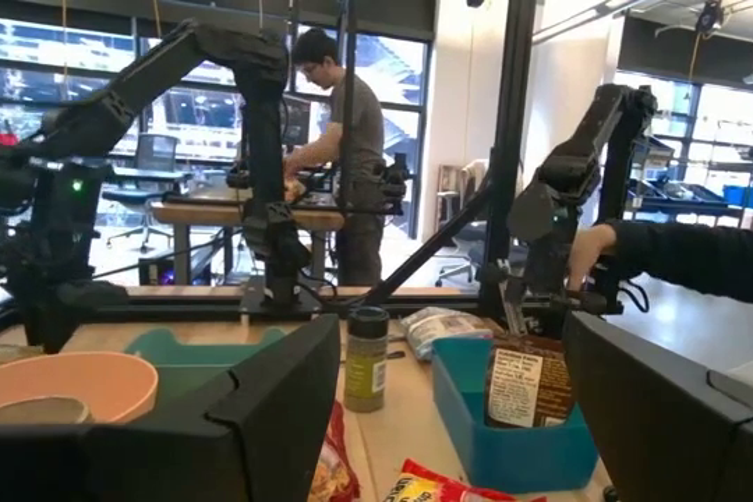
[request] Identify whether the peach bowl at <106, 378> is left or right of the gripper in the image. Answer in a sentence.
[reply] In the photo, the peach bowl at <106, 378> is found to the left of the gripper.
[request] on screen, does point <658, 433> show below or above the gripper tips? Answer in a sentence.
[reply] Point <658, 433> appears below the gripper tips in the image.
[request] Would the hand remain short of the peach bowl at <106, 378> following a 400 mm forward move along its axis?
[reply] no
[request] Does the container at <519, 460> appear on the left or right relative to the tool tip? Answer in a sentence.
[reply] The lateral correction needed for the container at <519, 460> is to the right.
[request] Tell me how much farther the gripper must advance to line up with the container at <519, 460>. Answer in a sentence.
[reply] The fingertips would draw even with the container at <519, 460> after a forward move of 19.3 cm.
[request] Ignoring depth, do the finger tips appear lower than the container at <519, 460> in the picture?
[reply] No.
